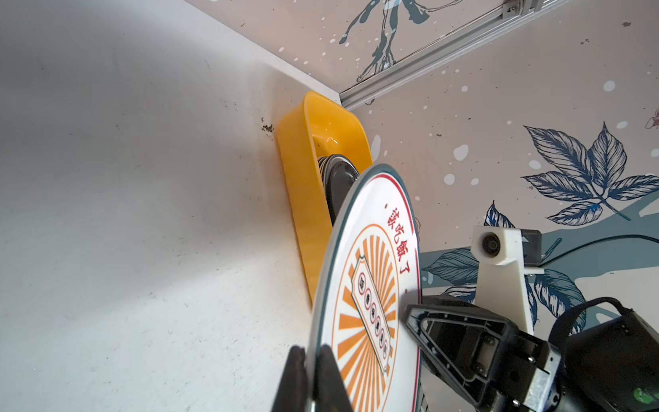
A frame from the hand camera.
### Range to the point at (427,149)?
679mm

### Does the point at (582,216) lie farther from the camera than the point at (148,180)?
Yes

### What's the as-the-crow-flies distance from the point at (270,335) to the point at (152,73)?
300mm

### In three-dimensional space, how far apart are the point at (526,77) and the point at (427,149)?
222mm

